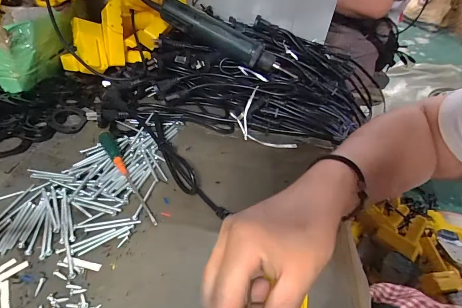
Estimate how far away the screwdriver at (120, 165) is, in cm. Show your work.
Edge pixels: (106, 131), (154, 225)
Actual span parallel to the image plane ≈ 12.6 cm
Span in the image = √((154 - 106)² + (225 - 131)²) = 106 px
Focal length ≈ 300 px
Distance = focal length · actual span / span in the image = 300 · 12.6 / 106 = 35.7 cm
